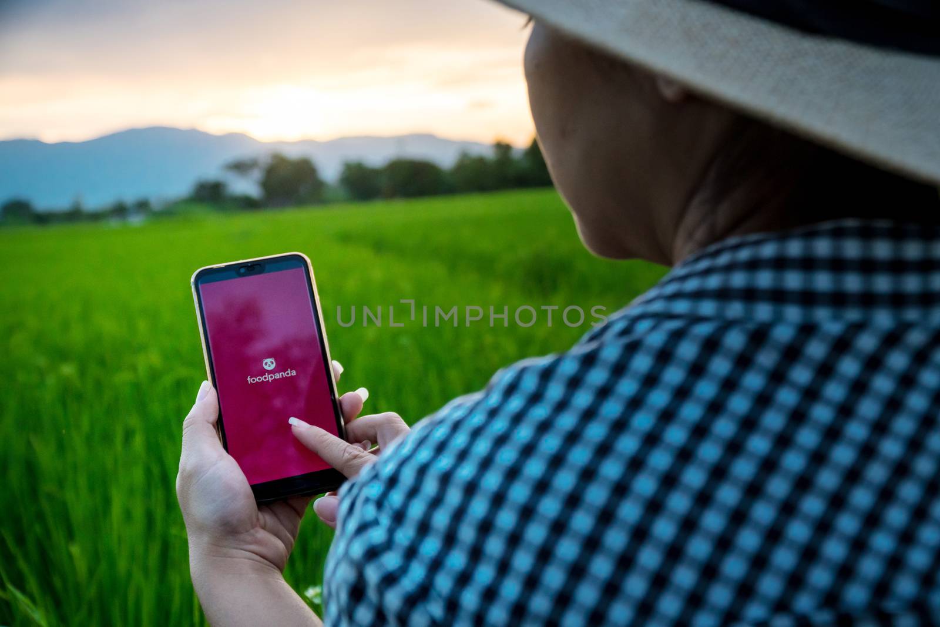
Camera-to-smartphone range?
approx. 775 mm

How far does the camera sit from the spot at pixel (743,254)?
approx. 502 mm

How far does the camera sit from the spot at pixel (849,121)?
approx. 493 mm

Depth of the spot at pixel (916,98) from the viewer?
approx. 498 mm

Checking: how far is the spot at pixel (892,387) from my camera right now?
approx. 483 mm

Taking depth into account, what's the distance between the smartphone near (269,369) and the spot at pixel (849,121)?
approx. 408 mm

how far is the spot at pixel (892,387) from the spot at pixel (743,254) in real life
approx. 77 mm

